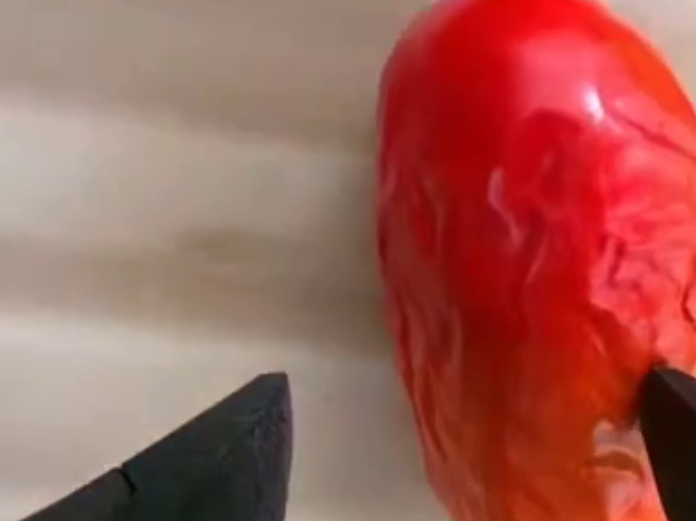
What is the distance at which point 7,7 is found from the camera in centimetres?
14.4

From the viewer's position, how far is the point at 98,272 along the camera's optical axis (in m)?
0.157

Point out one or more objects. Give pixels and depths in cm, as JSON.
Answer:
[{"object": "red-orange mango-like fruit", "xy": [561, 286], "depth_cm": 10.0}]

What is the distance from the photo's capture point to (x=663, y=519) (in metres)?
0.104

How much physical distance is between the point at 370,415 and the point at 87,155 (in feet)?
0.273

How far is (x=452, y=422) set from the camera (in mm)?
112

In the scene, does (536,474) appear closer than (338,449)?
Yes

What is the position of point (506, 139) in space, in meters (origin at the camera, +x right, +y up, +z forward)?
(0.023, 0.017, 0.102)

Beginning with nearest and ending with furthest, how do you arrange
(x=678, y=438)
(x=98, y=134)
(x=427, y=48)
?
(x=678, y=438) → (x=427, y=48) → (x=98, y=134)

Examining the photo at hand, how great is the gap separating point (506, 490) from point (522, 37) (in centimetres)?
6.6

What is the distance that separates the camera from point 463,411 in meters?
0.109

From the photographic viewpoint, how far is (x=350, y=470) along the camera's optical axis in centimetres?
17.3

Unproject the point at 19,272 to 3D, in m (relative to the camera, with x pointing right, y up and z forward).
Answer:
(-0.067, -0.003, 0.155)

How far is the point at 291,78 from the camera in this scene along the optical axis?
0.494 ft

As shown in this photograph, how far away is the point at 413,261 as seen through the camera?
114 mm

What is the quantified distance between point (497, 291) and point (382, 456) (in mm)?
83

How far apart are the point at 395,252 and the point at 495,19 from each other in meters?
0.039

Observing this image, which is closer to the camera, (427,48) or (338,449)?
(427,48)
